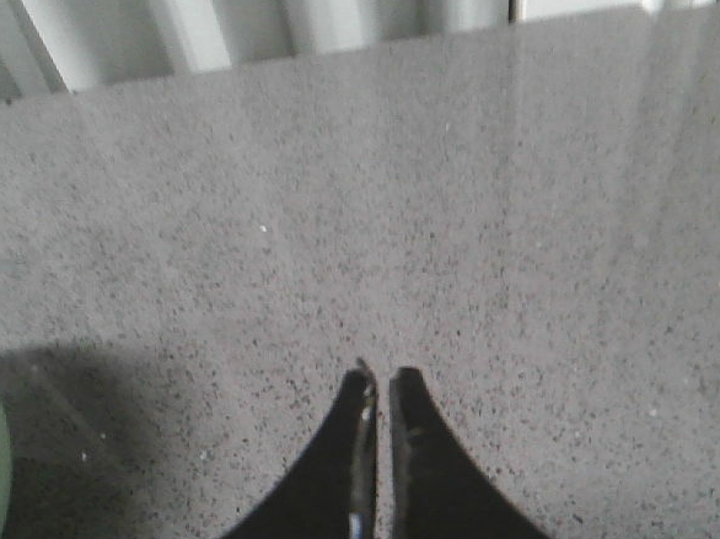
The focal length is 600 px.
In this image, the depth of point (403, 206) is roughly 39.4 centimeters.
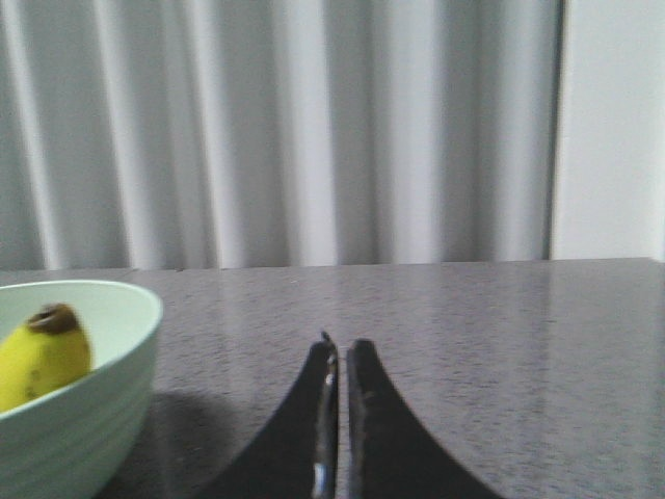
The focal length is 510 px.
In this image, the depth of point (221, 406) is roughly 35.7 centimeters.
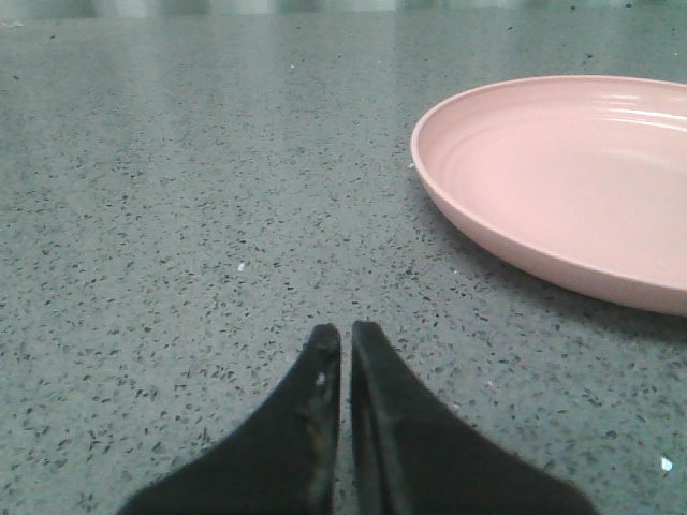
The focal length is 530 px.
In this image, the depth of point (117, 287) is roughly 20.9 centimeters.
